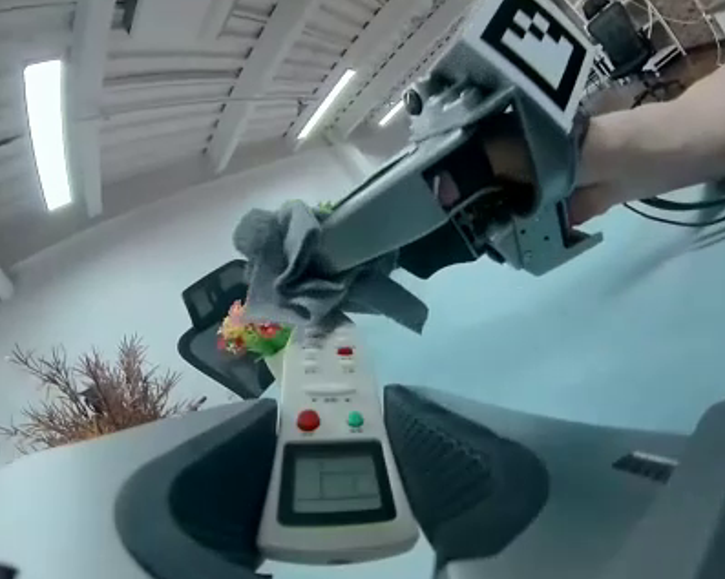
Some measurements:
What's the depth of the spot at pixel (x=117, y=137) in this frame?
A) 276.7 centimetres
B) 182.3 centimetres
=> B) 182.3 centimetres
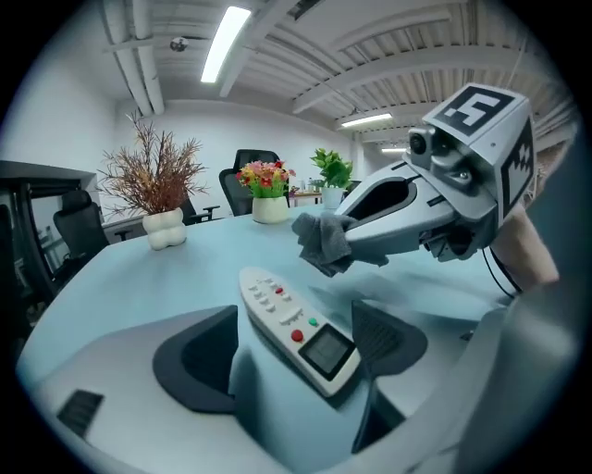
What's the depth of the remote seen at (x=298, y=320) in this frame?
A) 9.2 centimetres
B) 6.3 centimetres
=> A) 9.2 centimetres
